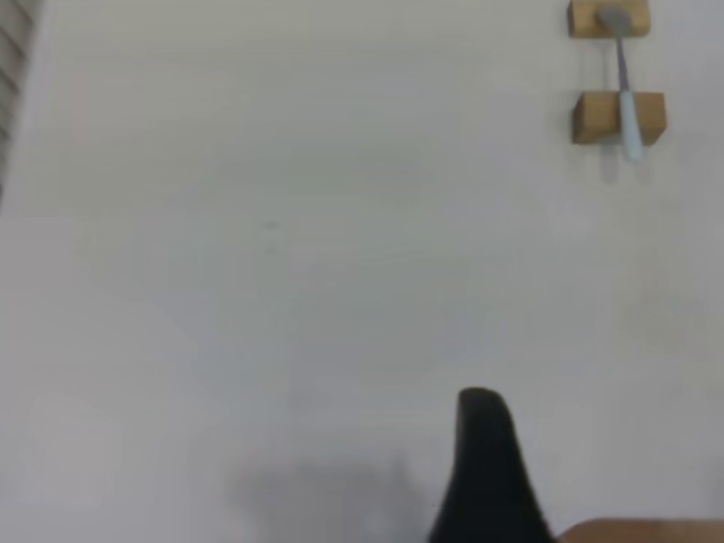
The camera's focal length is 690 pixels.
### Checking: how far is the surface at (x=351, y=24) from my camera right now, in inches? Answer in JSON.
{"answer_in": 23.6}

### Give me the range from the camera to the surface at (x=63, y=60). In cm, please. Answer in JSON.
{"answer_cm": 60.1}

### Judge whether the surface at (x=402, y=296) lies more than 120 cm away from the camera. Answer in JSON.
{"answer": false}

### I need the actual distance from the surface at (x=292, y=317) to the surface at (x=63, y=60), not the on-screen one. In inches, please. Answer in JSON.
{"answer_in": 12.2}

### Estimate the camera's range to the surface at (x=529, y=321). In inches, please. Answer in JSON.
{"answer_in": 20.0}

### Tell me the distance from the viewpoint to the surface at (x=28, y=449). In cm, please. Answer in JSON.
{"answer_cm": 49.6}

